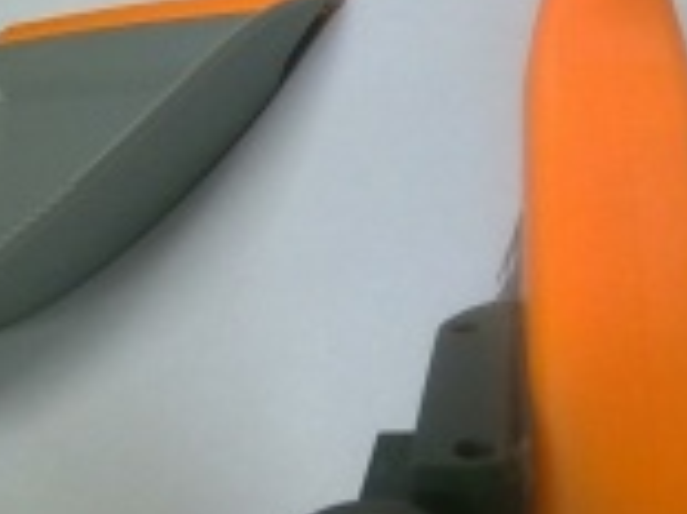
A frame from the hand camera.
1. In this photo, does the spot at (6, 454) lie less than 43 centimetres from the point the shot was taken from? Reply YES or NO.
YES
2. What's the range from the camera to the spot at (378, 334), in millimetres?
197 millimetres or so.
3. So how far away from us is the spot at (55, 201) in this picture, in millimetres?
The camera is 252 millimetres from the spot at (55, 201).
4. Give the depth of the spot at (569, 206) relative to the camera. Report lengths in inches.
Looks like 4 inches.
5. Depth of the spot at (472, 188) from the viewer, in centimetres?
Looks like 21 centimetres.
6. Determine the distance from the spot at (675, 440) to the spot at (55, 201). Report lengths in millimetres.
approx 200 millimetres
